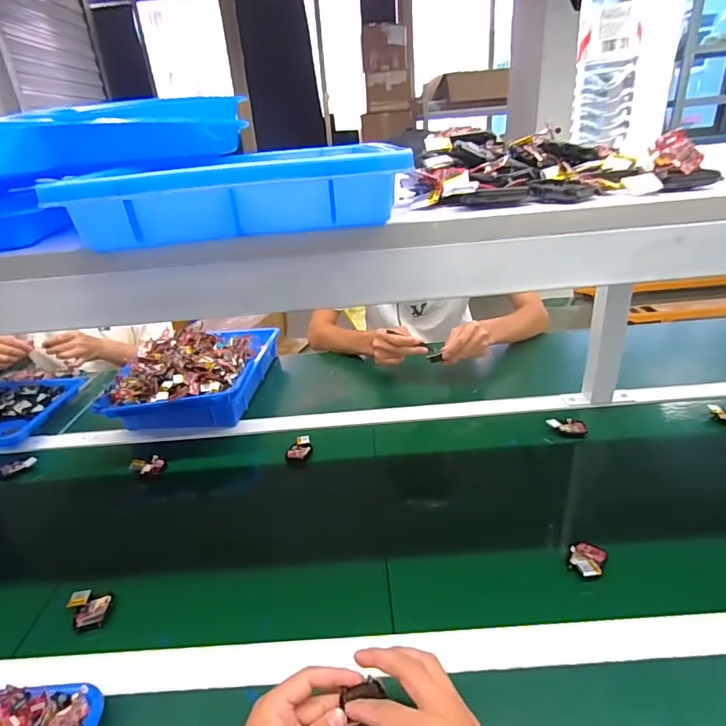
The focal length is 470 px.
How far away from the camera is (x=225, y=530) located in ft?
2.93

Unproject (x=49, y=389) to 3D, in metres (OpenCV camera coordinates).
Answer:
(-0.643, 0.053, 0.951)

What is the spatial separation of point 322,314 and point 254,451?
424mm

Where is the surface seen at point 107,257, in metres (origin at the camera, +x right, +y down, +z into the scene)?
(-0.161, -0.067, 0.292)

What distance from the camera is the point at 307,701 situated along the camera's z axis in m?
0.38

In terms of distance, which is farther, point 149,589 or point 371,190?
point 149,589

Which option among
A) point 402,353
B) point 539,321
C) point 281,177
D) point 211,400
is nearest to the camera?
point 281,177

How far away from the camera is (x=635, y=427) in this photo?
0.82 metres

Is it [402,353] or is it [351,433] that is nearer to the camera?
[351,433]

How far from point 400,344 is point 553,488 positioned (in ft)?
1.81

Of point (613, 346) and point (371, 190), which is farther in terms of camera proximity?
point (613, 346)

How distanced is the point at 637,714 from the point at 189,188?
1.813ft

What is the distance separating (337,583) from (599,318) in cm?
57.2

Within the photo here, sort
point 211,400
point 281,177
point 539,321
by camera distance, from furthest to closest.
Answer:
point 539,321
point 211,400
point 281,177

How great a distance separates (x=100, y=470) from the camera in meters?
0.86

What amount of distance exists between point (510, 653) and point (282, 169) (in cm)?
49.1

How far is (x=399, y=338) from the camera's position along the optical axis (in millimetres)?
894

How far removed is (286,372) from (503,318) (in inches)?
19.27

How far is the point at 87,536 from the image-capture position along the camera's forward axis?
1.45 metres

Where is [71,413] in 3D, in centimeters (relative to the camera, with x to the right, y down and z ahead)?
(-58.8, 10.1, 93.6)

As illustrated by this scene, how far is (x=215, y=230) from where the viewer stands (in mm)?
292

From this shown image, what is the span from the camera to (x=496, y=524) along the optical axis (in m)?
1.18

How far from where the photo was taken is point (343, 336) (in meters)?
1.07
